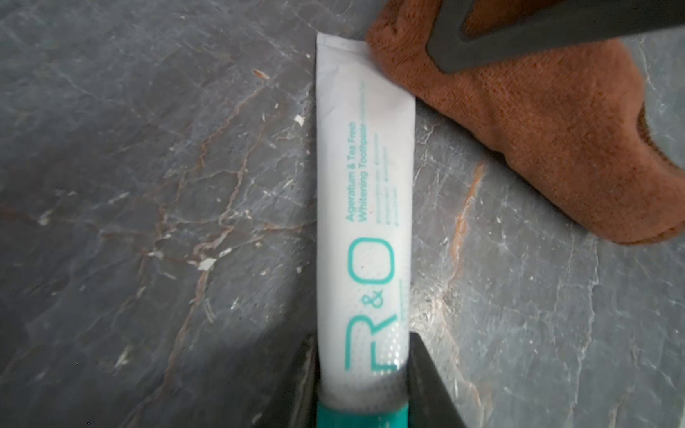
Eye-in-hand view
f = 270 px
What depth does the camera see the toothpaste tube at (363, 194) at (metres)? No need to be exact. Just the number.
0.09
please estimate depth for pixel (243, 174)
Report lengths in metres. No need to be exact. Just the number.
0.11
Can you tell me which is farther away, the cloth at (539, 111) or pixel (343, 313)?
cloth at (539, 111)
Checking: how far is pixel (230, 375) from my camera right now (metres)? No need to be exact. Just the number.
0.09
How far does pixel (604, 390) lie from the point of view of this shot (metres)? No need to be exact. Just the number.
0.13
I'm wondering how far pixel (230, 4) is from the toothpaste tube at (363, 194). Report lengths in metres. No need to be exact. Just the number.
0.11
